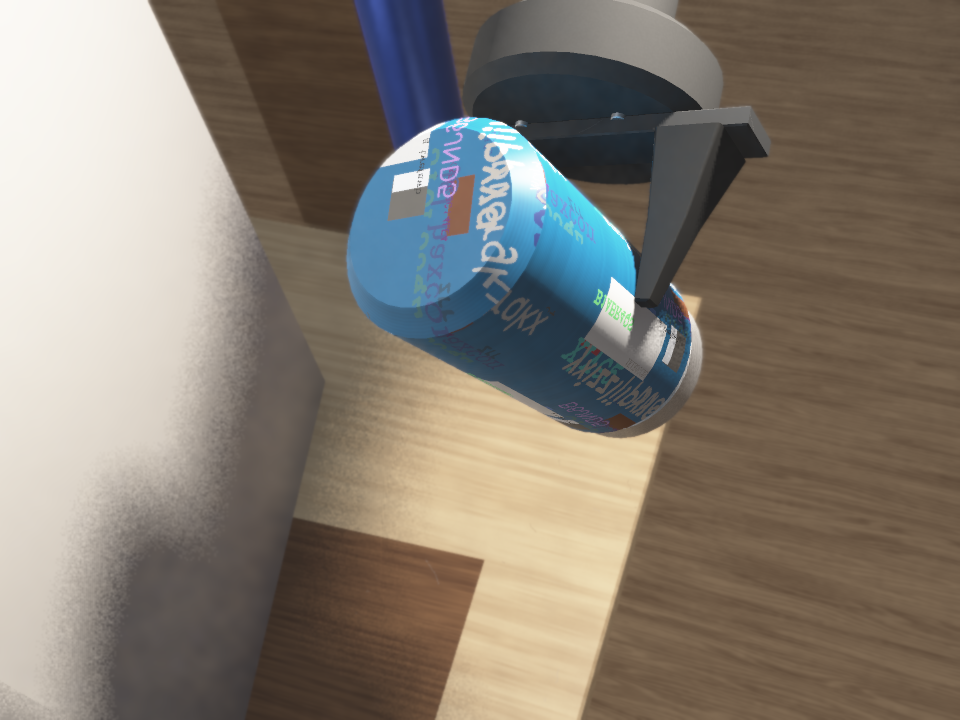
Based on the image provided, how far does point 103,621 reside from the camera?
17.36 inches

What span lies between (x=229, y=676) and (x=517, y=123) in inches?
16.33

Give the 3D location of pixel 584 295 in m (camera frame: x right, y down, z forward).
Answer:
(0.027, -0.017, 0.249)

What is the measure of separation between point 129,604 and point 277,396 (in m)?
0.211

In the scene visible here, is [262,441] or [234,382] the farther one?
[262,441]

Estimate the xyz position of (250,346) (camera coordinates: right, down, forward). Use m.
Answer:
(-0.146, -0.009, 0.604)

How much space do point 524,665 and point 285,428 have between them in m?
0.228

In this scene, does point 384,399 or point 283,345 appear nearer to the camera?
point 283,345

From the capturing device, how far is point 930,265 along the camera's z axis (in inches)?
74.51

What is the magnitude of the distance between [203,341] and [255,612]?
0.189 metres

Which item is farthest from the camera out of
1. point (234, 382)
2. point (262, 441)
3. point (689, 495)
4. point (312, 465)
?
point (689, 495)

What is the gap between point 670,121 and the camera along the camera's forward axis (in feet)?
0.901

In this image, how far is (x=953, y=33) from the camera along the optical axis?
2.288m

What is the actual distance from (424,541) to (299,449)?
11.6 centimetres

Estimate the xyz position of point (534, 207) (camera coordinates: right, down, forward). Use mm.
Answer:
(13, -36, 228)

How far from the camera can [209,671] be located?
54.9 cm

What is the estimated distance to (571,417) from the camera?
30.0cm

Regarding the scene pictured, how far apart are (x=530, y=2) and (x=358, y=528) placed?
0.460 metres

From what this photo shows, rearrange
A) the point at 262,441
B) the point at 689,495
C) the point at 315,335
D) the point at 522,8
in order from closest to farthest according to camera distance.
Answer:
the point at 522,8
the point at 262,441
the point at 315,335
the point at 689,495

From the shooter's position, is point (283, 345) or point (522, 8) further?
point (283, 345)

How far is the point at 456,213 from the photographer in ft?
0.770

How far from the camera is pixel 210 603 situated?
0.550 metres

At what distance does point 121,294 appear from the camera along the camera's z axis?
1.492 ft
